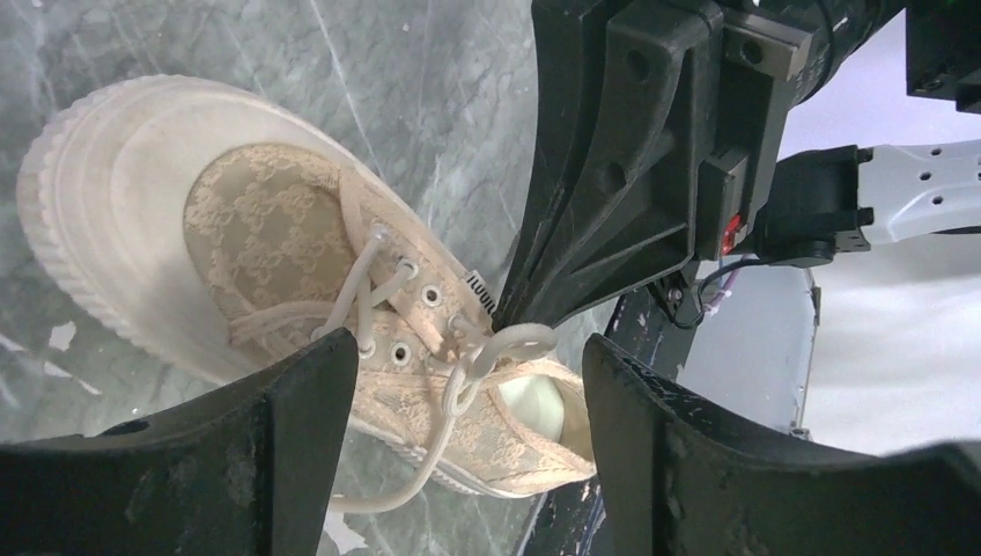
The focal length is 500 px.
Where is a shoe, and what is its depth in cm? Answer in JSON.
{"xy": [219, 232], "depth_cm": 14.8}
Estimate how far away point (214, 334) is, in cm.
14.6
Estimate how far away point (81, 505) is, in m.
0.051
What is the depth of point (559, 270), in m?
0.169
